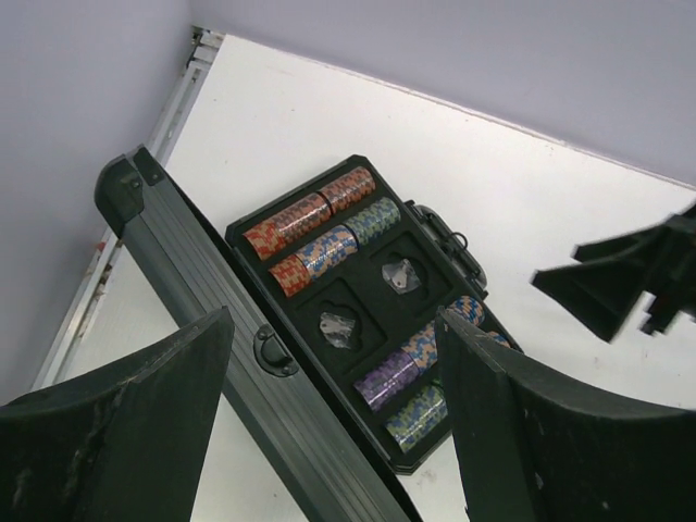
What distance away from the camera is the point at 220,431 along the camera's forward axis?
46.1 cm

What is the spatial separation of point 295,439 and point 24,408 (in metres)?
0.189

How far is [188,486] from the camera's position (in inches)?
4.36

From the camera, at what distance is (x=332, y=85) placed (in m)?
0.648

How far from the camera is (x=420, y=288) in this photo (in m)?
0.524

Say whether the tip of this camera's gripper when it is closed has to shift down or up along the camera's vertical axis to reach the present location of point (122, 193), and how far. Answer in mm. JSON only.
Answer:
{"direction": "up", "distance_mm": 65}

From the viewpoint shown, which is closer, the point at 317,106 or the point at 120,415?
the point at 120,415

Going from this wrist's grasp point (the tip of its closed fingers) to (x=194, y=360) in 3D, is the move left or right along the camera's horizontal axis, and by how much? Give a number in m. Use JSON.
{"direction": "left", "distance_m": 0.036}

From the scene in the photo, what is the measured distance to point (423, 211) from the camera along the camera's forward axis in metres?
0.577

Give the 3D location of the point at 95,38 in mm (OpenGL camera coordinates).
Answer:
(-264, 234, -434)

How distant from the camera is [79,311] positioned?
1.620ft

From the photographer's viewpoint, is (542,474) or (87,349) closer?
(542,474)

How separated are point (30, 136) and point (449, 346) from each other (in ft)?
1.420

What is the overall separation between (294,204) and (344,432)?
31.1 centimetres

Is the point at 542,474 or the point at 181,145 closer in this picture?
the point at 542,474

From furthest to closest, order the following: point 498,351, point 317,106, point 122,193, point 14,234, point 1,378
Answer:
point 317,106, point 1,378, point 14,234, point 122,193, point 498,351

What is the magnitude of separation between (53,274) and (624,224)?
79.5 cm

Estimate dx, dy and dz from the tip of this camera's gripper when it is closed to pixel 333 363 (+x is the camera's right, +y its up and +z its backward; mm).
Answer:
(-13, -88, -317)

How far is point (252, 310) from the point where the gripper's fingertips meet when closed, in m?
0.120

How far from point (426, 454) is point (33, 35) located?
20.93 inches

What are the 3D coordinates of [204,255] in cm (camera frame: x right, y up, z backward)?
(-9.0, 0.7, -26.3)

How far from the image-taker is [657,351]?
60.5 cm

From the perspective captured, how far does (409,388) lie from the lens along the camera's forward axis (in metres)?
0.462

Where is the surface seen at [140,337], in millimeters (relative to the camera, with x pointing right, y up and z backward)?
(-237, -81, -478)

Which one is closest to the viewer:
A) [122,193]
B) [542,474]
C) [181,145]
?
[542,474]

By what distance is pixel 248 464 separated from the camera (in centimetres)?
45.5

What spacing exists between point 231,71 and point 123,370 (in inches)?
24.62
